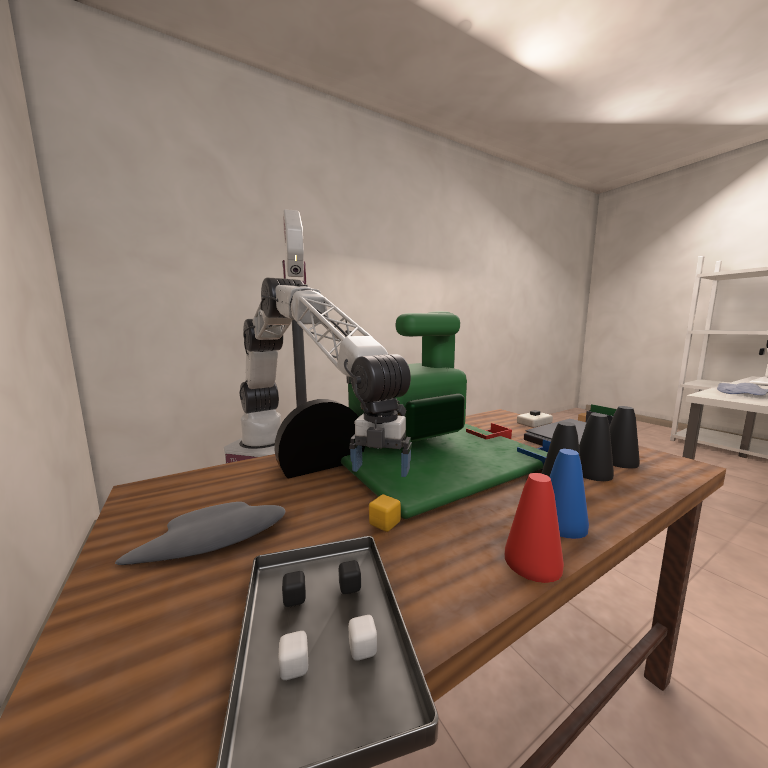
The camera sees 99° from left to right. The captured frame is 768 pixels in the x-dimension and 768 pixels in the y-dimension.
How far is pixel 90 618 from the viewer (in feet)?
1.624

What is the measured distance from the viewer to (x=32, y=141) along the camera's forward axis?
1.725 meters

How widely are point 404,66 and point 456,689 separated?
134.64 inches

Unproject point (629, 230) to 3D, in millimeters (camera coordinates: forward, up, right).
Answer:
(4143, 1969, 3149)

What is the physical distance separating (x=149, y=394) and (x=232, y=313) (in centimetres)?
77.6

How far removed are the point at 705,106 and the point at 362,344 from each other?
3.985 meters

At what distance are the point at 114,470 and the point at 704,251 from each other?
587.9 centimetres

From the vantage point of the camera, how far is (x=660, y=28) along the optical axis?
1.943m

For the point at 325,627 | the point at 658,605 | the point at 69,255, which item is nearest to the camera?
the point at 325,627

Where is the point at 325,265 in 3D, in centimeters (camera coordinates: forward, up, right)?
(265.6, 97.4, -48.1)

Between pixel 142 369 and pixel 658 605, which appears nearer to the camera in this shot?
pixel 658 605

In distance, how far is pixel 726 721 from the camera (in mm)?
1032

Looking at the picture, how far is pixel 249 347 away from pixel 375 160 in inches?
90.54

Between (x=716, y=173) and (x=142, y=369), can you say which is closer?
(x=142, y=369)

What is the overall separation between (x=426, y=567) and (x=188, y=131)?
2799mm

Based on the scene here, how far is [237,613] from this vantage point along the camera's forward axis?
502 millimetres

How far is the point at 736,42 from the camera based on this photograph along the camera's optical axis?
2.045 m

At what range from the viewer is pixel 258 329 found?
1259 mm

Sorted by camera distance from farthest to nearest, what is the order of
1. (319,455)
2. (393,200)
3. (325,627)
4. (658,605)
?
(393,200), (658,605), (319,455), (325,627)

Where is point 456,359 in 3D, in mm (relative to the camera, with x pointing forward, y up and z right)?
(3544, 269, 795)

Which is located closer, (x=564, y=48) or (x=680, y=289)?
(x=564, y=48)

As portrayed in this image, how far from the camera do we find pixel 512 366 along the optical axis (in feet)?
13.249

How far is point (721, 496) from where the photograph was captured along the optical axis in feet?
7.779
